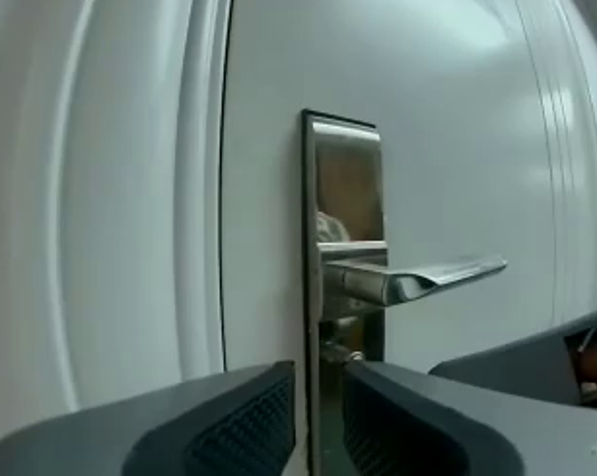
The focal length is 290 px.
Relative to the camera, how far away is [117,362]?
0.467 ft

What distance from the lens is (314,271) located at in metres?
0.203

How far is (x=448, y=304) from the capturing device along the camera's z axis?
277mm

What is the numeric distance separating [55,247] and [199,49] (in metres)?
0.145

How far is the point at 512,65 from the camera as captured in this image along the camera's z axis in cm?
36.1

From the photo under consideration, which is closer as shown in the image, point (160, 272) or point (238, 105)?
point (160, 272)

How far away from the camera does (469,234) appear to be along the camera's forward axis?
29.2 cm

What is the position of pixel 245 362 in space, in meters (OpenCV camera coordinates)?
(-0.036, 0.083, 0.190)

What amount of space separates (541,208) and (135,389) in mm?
555

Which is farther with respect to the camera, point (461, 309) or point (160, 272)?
point (461, 309)

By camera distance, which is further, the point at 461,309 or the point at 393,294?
the point at 461,309

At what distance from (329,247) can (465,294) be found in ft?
0.620

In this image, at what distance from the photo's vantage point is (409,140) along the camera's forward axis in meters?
0.252

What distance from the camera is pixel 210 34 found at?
6.69 inches

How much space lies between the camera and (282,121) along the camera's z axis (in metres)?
0.199

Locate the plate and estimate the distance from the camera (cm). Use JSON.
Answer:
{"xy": [341, 296], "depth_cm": 20.9}

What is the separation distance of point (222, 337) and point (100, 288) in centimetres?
8.0

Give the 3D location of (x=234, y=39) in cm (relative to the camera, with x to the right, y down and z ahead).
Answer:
(-4.7, -13.9, 18.1)
